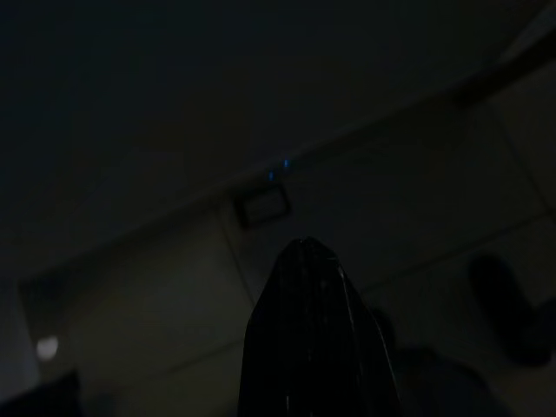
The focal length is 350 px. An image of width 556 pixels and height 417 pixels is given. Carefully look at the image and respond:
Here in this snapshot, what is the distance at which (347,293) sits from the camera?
0.078m

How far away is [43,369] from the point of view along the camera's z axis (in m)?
0.619

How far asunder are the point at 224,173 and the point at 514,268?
542 mm

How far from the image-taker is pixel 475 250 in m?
0.631

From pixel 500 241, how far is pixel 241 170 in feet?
1.600

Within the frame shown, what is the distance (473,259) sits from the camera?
2.066ft

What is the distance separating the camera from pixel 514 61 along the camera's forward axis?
0.538 m

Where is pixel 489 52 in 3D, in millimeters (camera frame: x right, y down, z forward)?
(322, -237, 520)

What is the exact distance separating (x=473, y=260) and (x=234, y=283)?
443 millimetres

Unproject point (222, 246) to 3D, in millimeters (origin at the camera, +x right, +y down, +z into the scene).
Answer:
(-105, 72, 673)

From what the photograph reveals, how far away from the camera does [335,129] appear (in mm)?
550

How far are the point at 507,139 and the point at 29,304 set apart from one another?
3.113 feet

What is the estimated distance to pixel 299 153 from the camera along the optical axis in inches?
22.72

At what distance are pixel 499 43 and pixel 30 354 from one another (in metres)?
0.917

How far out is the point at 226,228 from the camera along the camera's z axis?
2.223ft

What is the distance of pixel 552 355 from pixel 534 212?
0.810 ft

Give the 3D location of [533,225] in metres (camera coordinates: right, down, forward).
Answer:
(0.469, 0.030, 0.627)

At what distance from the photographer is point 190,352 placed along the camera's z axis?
2.148ft
